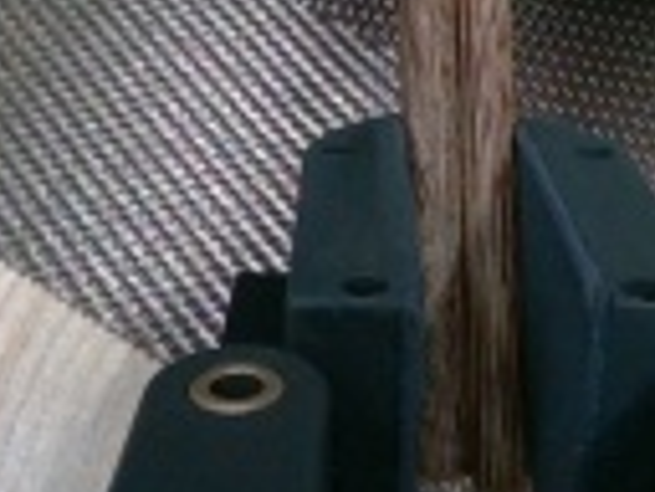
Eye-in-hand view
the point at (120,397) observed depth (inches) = 5.2
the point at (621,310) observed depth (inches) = 3.0
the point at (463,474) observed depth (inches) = 3.9
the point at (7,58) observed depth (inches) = 5.9
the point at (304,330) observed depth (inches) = 3.0
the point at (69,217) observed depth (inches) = 5.5
